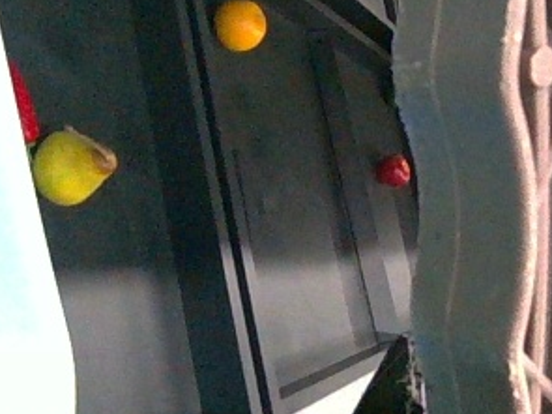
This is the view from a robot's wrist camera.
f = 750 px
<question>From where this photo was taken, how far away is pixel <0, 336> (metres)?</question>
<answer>0.252 metres</answer>
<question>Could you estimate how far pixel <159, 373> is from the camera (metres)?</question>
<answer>0.859 metres</answer>
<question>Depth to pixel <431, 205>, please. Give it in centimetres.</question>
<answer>6.6 centimetres</answer>
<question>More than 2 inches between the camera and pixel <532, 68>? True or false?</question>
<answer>True</answer>
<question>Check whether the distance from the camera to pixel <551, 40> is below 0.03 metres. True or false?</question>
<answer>False</answer>
